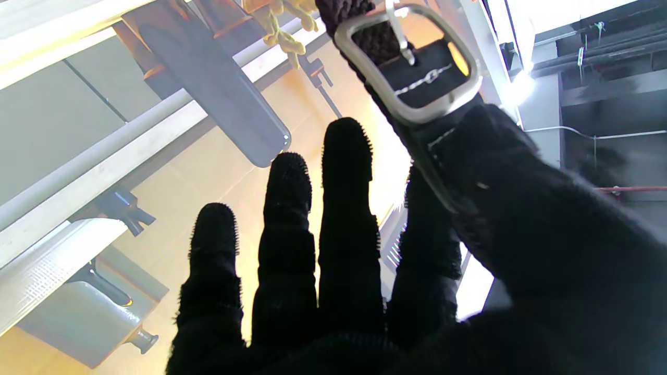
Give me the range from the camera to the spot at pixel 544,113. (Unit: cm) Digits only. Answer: 300.4
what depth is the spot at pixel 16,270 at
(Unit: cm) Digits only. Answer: 27.4
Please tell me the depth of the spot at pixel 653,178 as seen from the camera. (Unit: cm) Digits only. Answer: 255.3
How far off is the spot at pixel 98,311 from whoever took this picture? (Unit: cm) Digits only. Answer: 30.9
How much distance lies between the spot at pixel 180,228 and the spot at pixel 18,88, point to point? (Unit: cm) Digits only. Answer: 21.4
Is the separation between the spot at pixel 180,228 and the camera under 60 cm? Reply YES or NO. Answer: YES
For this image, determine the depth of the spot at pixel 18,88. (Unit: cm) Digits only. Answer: 28.4
